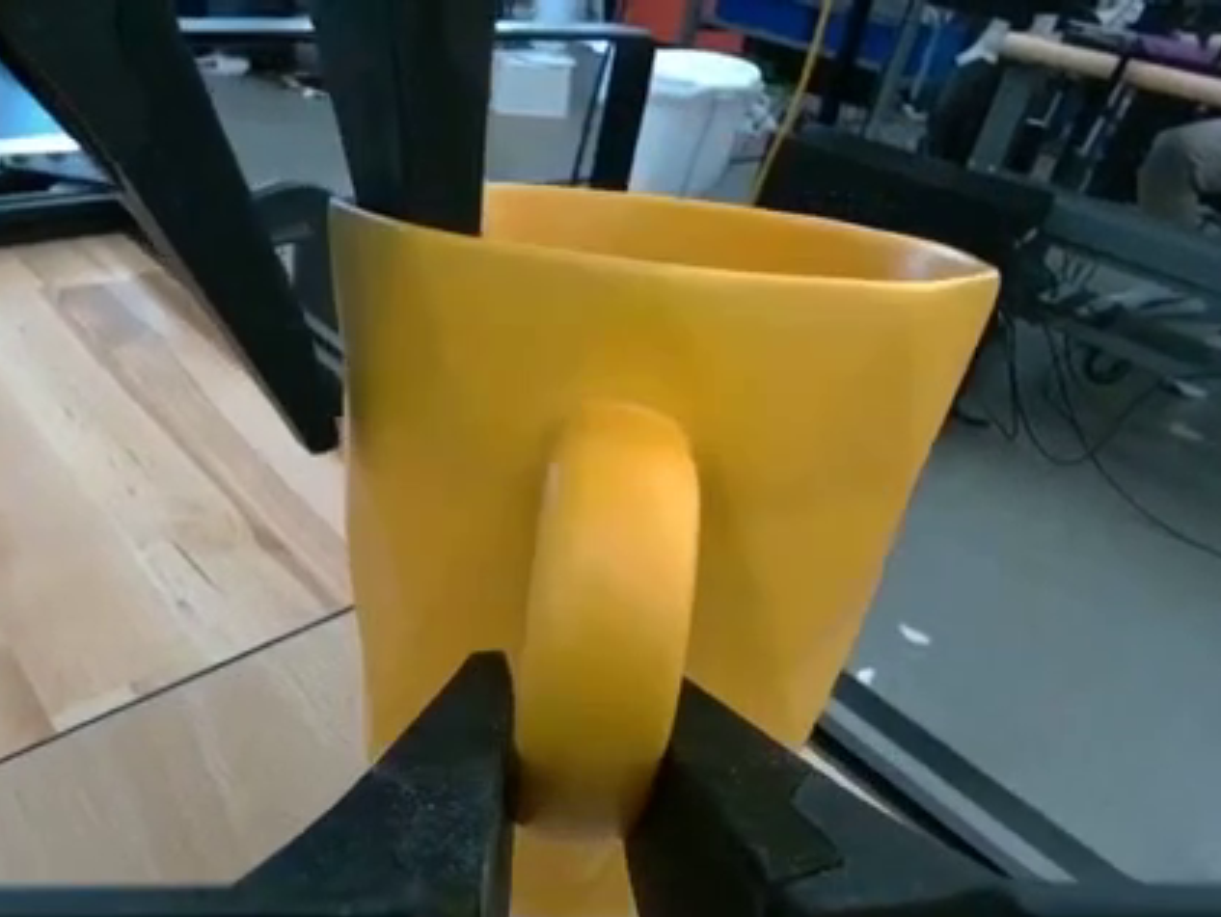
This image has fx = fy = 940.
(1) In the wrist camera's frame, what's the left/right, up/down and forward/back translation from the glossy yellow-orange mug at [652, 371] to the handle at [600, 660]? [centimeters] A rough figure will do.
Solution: 1 left, 3 down, 1 back
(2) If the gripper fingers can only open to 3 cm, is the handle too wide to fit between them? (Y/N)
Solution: N
